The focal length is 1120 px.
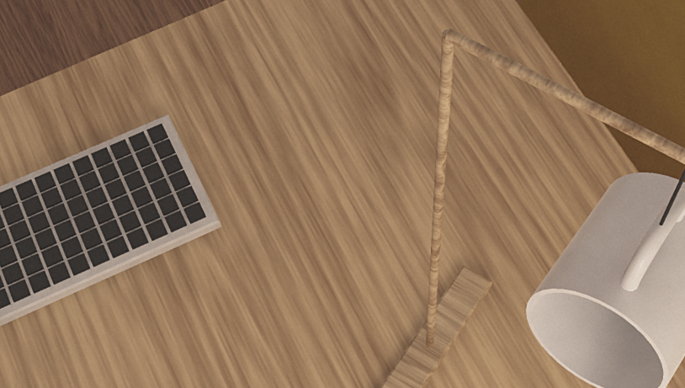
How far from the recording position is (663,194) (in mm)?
638

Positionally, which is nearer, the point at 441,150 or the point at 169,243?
the point at 441,150

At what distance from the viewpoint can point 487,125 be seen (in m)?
1.08

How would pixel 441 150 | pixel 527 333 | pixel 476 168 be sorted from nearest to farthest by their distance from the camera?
pixel 441 150 → pixel 527 333 → pixel 476 168

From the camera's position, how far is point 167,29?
1147 mm

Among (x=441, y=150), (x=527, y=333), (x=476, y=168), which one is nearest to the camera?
(x=441, y=150)

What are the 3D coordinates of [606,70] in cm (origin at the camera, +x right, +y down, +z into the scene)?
(30.7, -14.4, 130.7)

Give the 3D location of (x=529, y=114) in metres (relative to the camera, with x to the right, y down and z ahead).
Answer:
(0.180, -0.076, 1.080)

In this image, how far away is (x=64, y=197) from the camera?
1.05 m

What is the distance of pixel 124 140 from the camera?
1.07 metres

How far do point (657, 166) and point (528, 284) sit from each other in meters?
0.37

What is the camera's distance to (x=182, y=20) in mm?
1151

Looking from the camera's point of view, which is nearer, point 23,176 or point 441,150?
point 441,150

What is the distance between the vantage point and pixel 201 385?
0.97 meters

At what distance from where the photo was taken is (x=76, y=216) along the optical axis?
3.392 ft

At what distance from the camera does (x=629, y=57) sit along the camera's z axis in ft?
4.07

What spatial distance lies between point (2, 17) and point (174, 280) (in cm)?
144.6

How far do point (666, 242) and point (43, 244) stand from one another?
60.7 centimetres

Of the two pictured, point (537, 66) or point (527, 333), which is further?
point (537, 66)

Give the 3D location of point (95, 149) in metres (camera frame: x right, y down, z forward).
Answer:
(-0.236, -0.043, 1.069)

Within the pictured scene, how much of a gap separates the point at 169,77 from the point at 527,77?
63.6cm

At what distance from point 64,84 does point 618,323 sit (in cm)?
65.3

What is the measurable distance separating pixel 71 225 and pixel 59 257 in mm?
34
